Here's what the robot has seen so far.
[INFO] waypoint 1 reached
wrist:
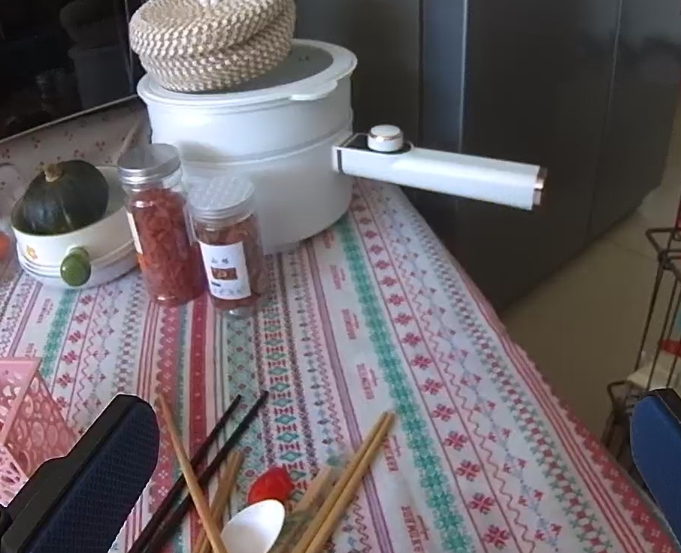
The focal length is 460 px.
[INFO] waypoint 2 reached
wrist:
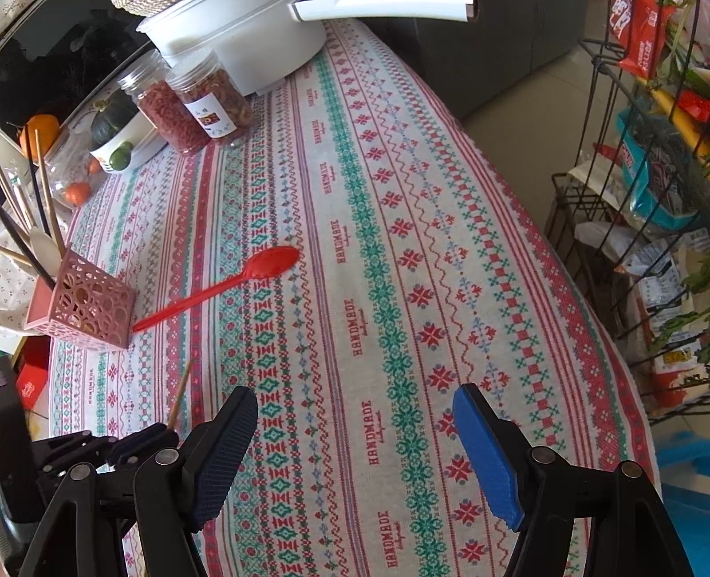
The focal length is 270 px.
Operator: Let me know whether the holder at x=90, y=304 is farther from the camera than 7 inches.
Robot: Yep.
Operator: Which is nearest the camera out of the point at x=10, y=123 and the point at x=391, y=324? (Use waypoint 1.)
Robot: point at x=391, y=324
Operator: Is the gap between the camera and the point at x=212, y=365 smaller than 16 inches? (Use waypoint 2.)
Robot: Yep.
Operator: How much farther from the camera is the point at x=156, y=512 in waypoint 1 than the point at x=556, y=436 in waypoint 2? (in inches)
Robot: 7.5
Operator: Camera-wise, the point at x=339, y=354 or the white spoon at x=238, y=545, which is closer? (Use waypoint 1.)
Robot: white spoon at x=238, y=545
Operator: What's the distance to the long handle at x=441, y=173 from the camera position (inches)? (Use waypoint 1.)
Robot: 20.7
